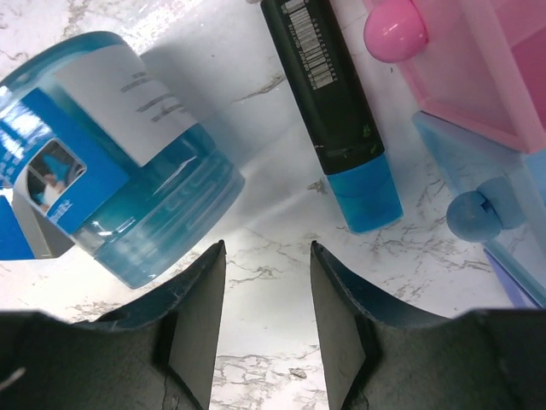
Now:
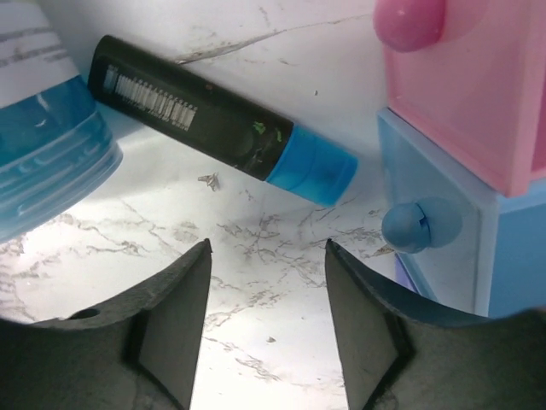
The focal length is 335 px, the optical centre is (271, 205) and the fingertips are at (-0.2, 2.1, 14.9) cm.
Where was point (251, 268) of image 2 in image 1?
[382, 265]
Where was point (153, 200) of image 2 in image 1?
[273, 220]
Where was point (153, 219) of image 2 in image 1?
[278, 238]
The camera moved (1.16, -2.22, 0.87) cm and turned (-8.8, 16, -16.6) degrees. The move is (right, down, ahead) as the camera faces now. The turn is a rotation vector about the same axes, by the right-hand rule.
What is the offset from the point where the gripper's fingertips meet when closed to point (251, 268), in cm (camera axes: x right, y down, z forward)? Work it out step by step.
Same point in image 1: (382, 265)
Lens distortion: small
Without the rotation = (382, 265) rotated by (8.8, -16, 16.6) degrees = (272, 226)
Parallax in y = 226 - 268 = -42 px
Pixels from centre = 226 - 205 = 21 px
Depth = (focal length * move down - pixels from centre * move ahead) / parallax = (335 * (-2.22) - 21 * 0.87) / (-42) = (-743.7 - 18.27) / (-42) = -761.97 / (-42) = 18.1 cm
Right of the camera = (x - centre x) * depth / focal length = (251 - 271) * 18.1 / 335 = -1.1 cm
Down from the camera = (y - centre y) * depth / focal length = (268 - 205) * 18.1 / 335 = 3.4 cm
Offset = (right, down, depth) - fingertips = (-1.1, 3.4, 18.1) - (-0.2, 2.1, 14.9) = (-0.9, 1.3, 3.2) cm
Between the fingers? no
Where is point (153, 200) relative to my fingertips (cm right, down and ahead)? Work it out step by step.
Same point in image 1: (273, 220)
Lens distortion: small
Without the rotation = (273, 220) rotated by (8.8, -16, 16.6) degrees = (181, 154)
Parallax in y = 154 - 200 = -46 px
Pixels from centre = 154 - 205 = -51 px
Depth = (focal length * move down - pixels from centre * move ahead) / parallax = (335 * (-2.22) - (-51) * 0.87) / (-46) = (-743.7 - (-44.37)) / (-46) = -699.33 / (-46) = 15.2 cm
Right of the camera = (x - centre x) * depth / focal length = (153 - 271) * 15.2 / 335 = -5.4 cm
Down from the camera = (y - centre y) * depth / focal length = (200 - 205) * 15.2 / 335 = -0.2 cm
Offset = (right, down, depth) - fingertips = (-5.4, -0.2, 15.2) - (-0.2, 2.1, 14.9) = (-5.2, -2.3, 0.3) cm
Between the fingers? no
